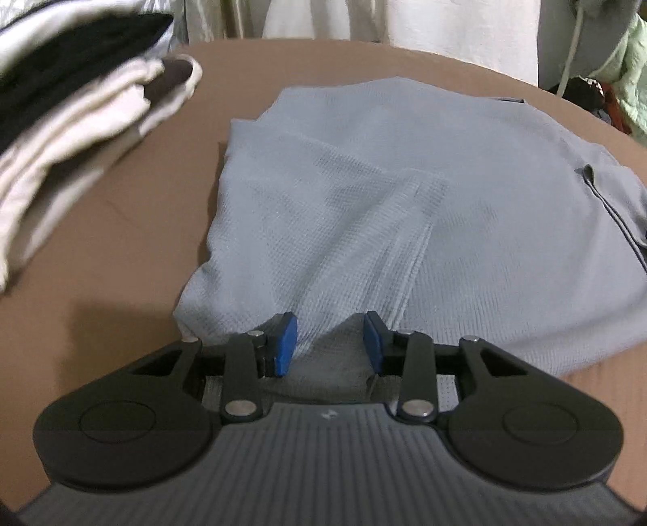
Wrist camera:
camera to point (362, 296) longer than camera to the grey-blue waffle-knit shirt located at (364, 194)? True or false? False
